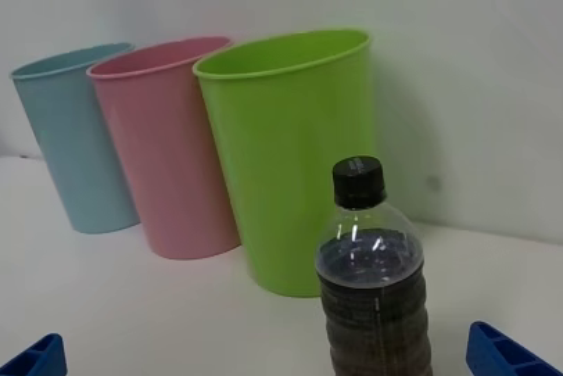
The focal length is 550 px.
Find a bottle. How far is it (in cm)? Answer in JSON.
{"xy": [373, 297], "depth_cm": 32.3}
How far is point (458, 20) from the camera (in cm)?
48.8
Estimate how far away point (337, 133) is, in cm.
45.0
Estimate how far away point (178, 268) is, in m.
0.61
